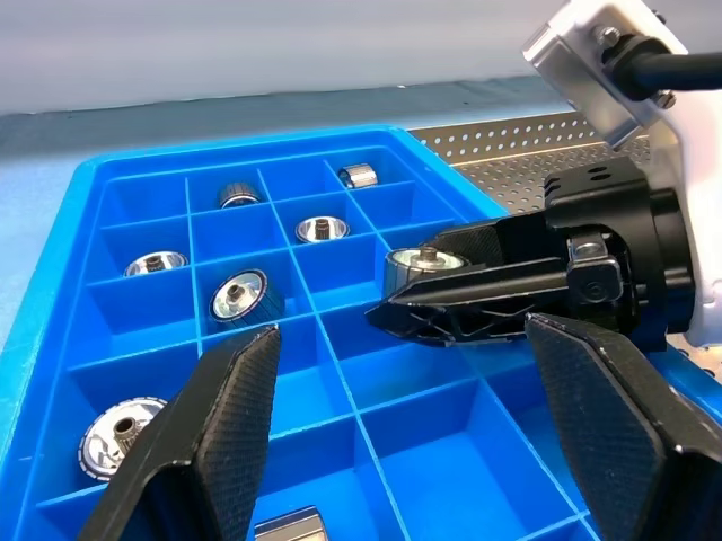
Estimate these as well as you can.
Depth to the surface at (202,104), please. The surface at (202,104) appears at a camera distance of 562 millimetres.
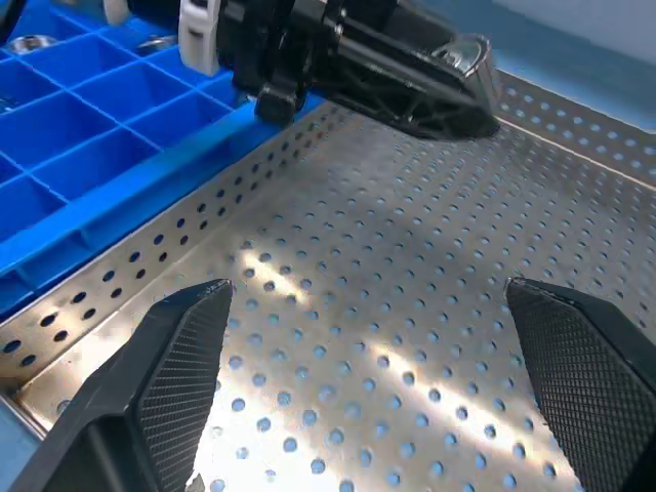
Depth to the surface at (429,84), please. The surface at (429,84) appears at a camera distance of 137 millimetres.
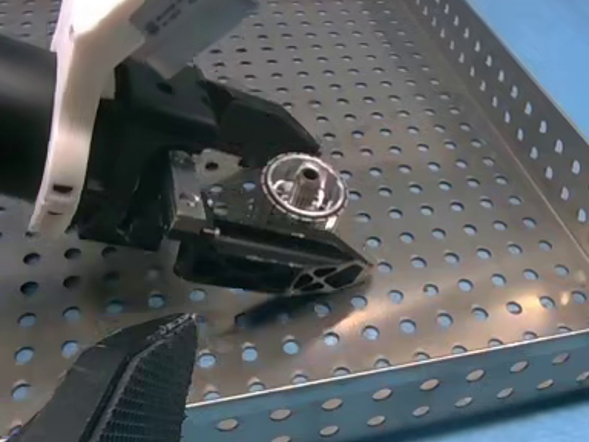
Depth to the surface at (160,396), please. The surface at (160,396) appears at a camera distance of 86 millimetres.
